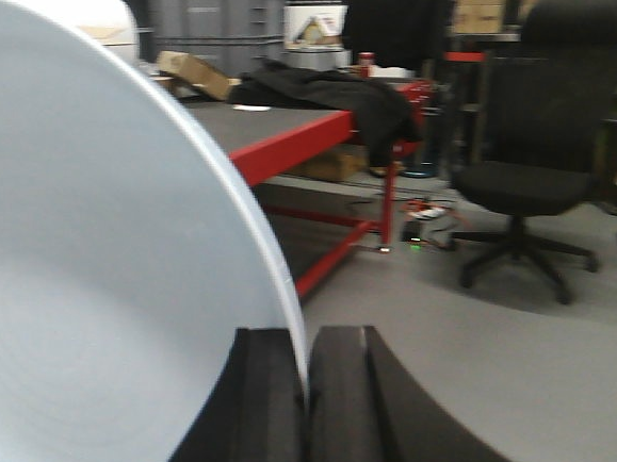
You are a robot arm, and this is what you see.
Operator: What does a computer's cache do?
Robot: It keeps frequently used data close at hand so it can be reached faster.
Operator: I need the actual distance from the spot at pixel (452,282) to the spot at pixel (272,350), not the on-screen one. I need it in cm.
Robot: 167.9cm
Operator: distance from camera to the spot at pixel (307,99) (cm)?
Robot: 131.9cm
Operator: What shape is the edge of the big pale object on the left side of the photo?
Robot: Its edge is a smooth, rounded curve.
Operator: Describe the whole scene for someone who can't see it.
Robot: A large, smooth white object fills the left side of the view, with dark gripper fingers at the bottom centre. Behind it is an indoor workspace with a grey floor, a red-framed work surface with dark cloth on it, and some cardboard boxes. A black office chair stands on the right.
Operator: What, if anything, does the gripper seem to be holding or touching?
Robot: The dark gripper fingers appear to be holding the rim of a large, pale, round-edged object.
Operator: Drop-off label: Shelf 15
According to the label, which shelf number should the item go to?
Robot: Shelf 15
Operator: 30cm: is the white plate at (100,249) farther than that from the camera? Yes or no?
Robot: No
Operator: The spot at pixel (272,350): more than 7.2cm from the lens or not? Yes or no?
Robot: Yes
